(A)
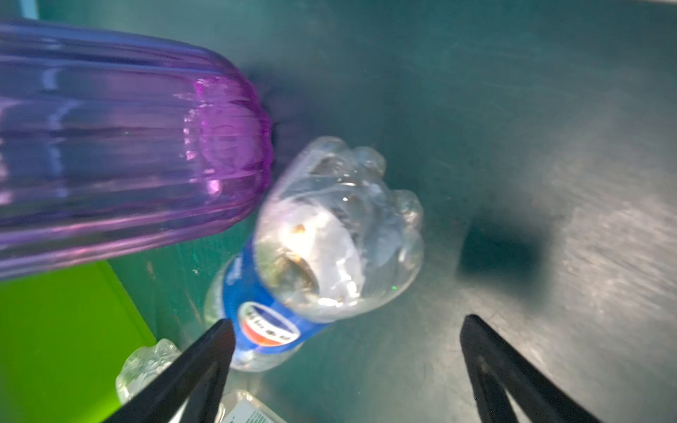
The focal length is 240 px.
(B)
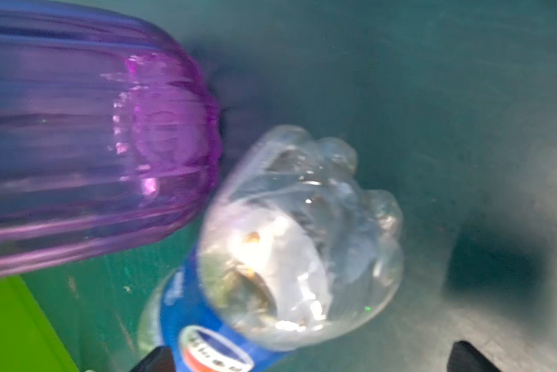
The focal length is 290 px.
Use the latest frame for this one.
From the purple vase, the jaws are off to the right as seen in the photo.
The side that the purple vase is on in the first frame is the left.
